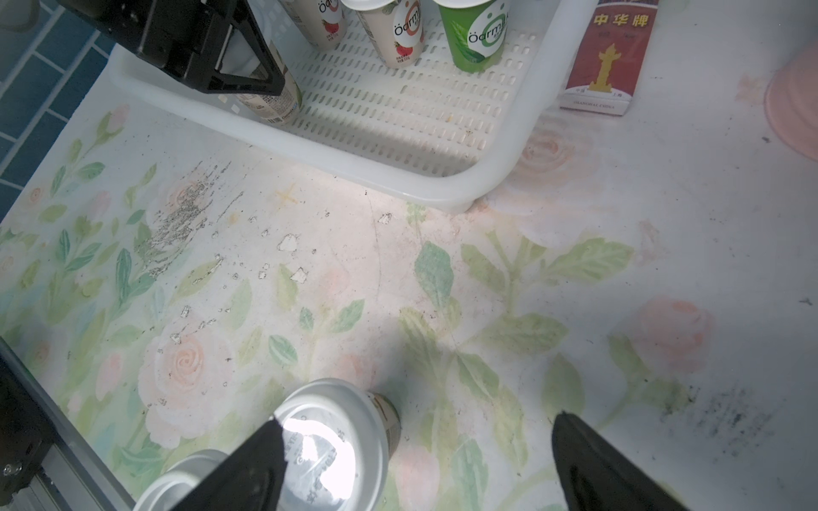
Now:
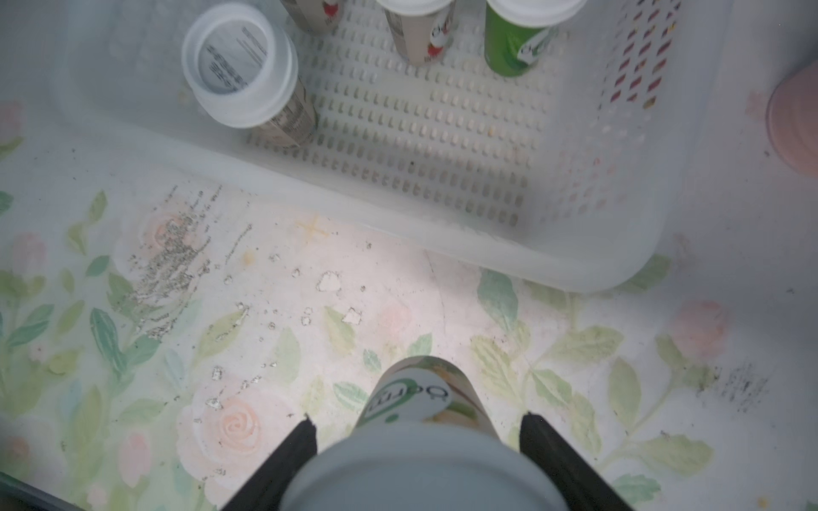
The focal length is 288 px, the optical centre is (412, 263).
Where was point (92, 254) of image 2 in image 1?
[135, 208]
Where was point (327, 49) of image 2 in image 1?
[328, 61]
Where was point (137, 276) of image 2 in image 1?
[157, 226]
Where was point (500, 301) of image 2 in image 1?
[435, 276]
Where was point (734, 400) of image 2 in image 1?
[718, 436]
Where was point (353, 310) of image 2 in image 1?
[302, 270]
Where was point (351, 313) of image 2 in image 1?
[299, 272]
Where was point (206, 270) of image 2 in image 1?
[202, 225]
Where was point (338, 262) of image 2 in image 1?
[299, 227]
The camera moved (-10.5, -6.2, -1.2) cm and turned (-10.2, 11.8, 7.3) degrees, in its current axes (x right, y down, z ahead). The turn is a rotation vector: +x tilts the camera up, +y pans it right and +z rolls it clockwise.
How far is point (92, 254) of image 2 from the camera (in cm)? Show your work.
Match in image 1: (135, 208)
Lens distortion: small
Without the rotation = (135, 208) rotated by (10.2, -11.8, -7.3) degrees = (-41, 181)
Parallax in x = -41 - 92 = -133 px
Pixels from centre = -41 - 412 = -453 px
Depth = (focal length * move right - pixels from centre * move ahead) / parallax = (288 * (-10.5) - (-453) * (-1.2)) / (-133) = (-3024 - 543.6) / (-133) = -3567.6 / (-133) = 26.8 cm
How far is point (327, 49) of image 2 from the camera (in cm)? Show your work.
Match in image 1: (328, 61)
Lens distortion: small, but non-square pixels can throw off triangulation
Depth by eye: about 26.6 cm
